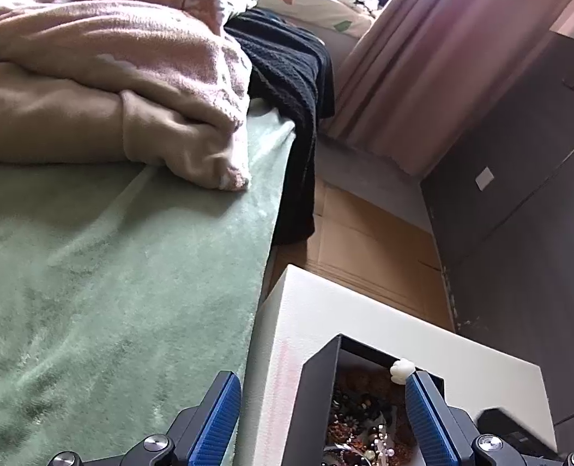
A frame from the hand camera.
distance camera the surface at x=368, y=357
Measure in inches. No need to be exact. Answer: 9 in.
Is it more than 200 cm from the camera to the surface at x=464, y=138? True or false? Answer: False.
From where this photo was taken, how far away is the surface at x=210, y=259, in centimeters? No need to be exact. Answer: 30 cm.
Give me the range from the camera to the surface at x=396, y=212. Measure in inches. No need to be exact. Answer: 57 in.
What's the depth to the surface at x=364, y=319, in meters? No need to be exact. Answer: 0.32 m.
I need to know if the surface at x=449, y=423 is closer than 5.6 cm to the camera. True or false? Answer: False.
